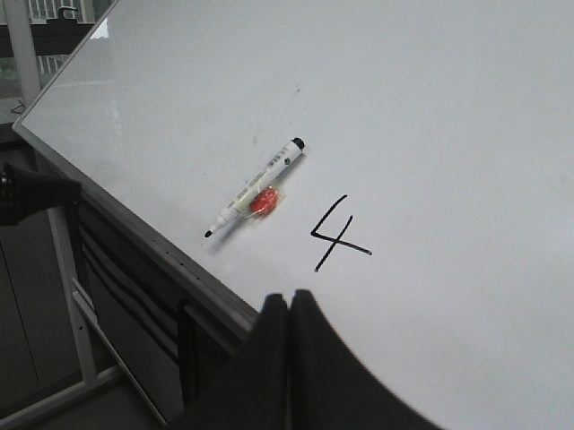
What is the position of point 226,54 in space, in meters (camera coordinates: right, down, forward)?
(-0.088, -0.208, 0.604)

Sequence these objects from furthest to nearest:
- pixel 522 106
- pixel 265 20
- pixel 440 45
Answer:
pixel 265 20 > pixel 440 45 > pixel 522 106

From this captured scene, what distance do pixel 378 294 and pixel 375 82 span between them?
0.215 meters

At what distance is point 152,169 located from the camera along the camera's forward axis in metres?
0.572

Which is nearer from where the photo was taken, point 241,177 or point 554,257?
point 554,257

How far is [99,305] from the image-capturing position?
35.53 inches

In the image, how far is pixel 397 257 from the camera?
0.335 metres

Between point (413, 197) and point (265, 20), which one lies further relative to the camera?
point (265, 20)

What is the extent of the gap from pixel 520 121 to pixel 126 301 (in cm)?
62.3

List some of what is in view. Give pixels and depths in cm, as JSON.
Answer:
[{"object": "metal stand leg", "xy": [69, 291], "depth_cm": 117.3}]

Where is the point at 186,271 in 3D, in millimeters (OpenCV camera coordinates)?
(-104, 66, 441)

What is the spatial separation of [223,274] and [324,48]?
10.86 inches

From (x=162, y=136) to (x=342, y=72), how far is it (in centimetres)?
26.8

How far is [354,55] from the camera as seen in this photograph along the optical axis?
1.532 feet

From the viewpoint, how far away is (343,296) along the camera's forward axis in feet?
1.127

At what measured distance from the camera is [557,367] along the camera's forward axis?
25.3cm

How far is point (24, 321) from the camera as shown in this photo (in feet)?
3.800

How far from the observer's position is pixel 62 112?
0.816 meters
